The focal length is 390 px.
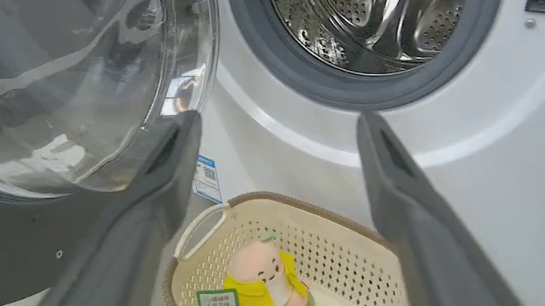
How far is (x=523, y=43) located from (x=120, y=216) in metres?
0.41

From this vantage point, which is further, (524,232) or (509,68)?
(524,232)

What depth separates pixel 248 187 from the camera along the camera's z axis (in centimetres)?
70.9

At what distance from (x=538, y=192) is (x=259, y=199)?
0.37 metres

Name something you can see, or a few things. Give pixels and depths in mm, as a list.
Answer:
- plush toy (262, 303): 526 mm

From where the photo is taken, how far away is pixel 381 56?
2.760 ft

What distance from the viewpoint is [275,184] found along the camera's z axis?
660mm

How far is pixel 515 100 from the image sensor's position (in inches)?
15.62

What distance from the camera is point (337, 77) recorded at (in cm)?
53.7

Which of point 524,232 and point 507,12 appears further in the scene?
point 524,232

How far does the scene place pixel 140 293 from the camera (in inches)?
2.90

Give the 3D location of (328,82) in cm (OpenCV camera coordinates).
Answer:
(7.7, -10.0, 53.6)

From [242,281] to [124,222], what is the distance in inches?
18.75

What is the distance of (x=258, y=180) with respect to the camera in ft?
2.24

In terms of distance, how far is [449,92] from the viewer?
433 mm

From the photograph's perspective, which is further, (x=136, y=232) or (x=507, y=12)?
(x=507, y=12)

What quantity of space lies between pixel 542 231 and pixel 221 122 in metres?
0.46

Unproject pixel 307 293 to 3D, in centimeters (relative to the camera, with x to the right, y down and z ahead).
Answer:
(4.9, 19.7, 58.3)
